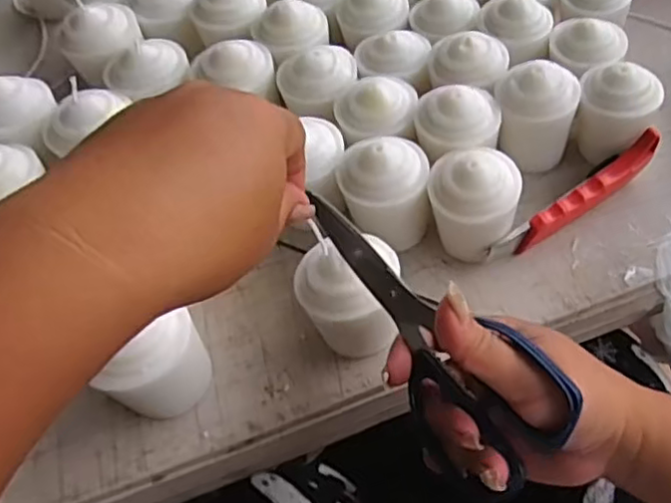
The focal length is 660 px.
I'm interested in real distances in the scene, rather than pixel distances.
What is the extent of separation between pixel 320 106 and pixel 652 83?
0.23 meters

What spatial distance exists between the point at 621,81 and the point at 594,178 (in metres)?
0.07

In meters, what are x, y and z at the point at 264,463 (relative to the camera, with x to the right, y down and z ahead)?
(-0.038, 0.125, 0.420)

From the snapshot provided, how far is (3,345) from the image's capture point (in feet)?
0.60

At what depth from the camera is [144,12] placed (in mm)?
552

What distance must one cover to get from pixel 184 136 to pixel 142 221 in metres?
0.03

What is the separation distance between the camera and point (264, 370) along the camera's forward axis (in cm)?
41.9

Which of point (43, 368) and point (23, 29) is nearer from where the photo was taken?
point (43, 368)

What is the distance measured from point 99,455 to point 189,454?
1.93 inches

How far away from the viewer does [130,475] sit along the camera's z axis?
0.40 metres

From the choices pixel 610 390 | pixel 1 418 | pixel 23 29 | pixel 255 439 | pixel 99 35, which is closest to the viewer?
pixel 1 418

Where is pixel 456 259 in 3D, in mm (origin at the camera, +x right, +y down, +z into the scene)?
(82, 5, 435)

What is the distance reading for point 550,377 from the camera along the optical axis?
28.1 centimetres

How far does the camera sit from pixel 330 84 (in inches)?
18.22

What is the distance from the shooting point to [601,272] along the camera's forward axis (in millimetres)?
408

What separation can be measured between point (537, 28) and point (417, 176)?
0.17 metres

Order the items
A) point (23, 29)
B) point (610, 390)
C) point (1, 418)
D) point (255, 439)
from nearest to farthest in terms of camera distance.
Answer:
point (1, 418) < point (610, 390) < point (255, 439) < point (23, 29)

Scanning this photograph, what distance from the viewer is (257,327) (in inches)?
17.16

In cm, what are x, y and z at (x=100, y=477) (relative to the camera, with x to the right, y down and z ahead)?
(-12.3, 12.2, 40.4)

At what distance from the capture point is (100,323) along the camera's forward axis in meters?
0.20

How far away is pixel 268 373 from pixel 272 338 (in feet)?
0.07

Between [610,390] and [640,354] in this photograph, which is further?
[640,354]

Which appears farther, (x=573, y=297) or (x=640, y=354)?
(x=640, y=354)
